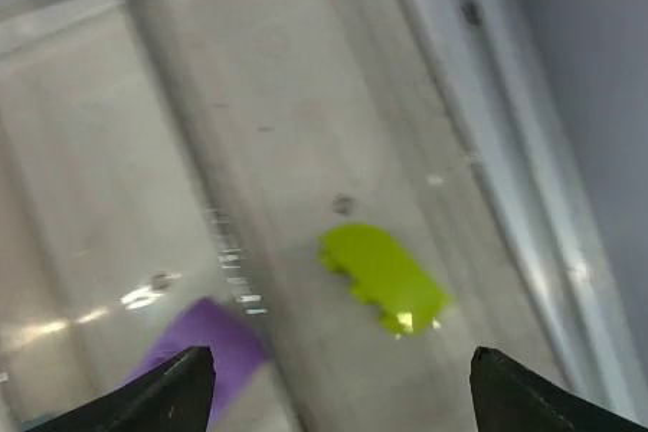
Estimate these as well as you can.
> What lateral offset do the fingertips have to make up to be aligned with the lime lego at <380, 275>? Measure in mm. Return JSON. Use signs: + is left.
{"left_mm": -14}
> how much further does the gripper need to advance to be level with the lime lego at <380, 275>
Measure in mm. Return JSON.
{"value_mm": 46}
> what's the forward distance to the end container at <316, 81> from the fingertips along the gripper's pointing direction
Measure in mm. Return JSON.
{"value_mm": 129}
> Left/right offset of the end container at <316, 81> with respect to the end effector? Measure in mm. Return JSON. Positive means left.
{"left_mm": 10}
